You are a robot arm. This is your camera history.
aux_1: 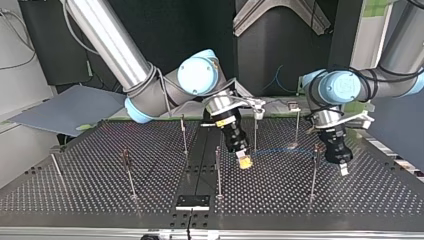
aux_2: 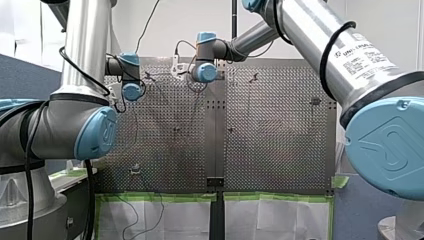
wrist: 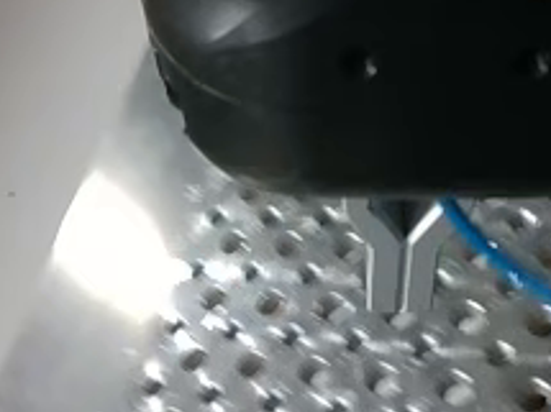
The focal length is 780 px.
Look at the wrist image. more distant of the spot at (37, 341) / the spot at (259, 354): the spot at (37, 341)
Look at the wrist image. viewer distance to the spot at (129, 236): 27.7 centimeters
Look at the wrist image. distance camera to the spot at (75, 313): 26.8 centimeters
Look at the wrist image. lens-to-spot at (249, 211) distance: 26.2 centimeters
